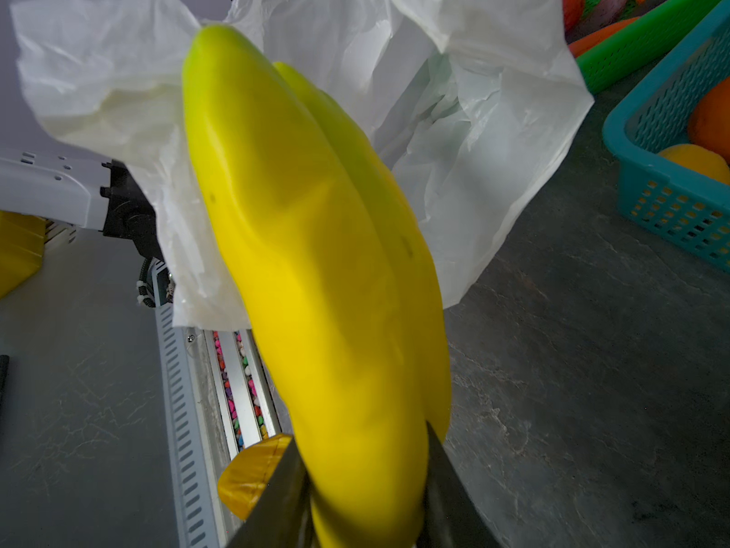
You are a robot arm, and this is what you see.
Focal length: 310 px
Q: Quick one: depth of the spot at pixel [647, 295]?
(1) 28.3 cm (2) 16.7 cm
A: 1
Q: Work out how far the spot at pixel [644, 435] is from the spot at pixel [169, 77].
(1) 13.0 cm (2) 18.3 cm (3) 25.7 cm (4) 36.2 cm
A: 4
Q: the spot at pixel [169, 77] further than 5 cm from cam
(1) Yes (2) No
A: 1
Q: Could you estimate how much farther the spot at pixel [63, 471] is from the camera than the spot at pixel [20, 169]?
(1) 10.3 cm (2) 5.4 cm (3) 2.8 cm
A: 1
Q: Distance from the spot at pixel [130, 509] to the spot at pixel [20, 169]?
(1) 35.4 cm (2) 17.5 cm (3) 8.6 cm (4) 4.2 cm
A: 1
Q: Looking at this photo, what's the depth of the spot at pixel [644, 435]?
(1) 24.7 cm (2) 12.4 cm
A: 1
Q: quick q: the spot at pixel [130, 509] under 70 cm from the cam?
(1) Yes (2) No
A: 1
